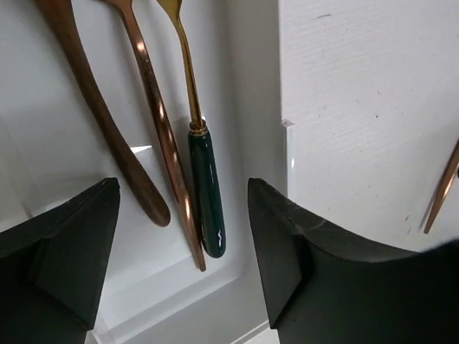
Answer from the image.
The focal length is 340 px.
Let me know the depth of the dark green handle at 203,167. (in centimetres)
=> Roughly 16.1 centimetres.
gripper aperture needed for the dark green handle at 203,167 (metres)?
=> Roughly 0.012 metres.
